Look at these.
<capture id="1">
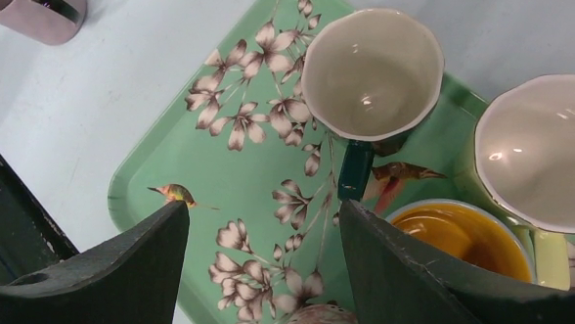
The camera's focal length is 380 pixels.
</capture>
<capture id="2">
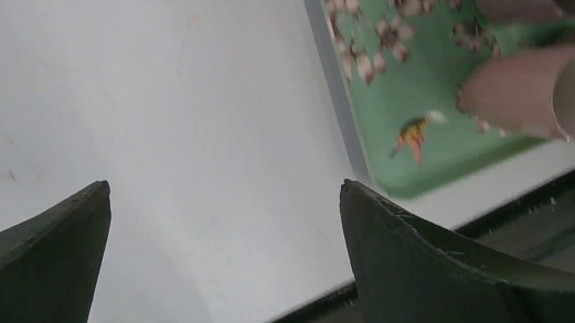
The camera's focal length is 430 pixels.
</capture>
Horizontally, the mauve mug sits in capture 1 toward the left.
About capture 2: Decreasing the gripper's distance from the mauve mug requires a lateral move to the right.
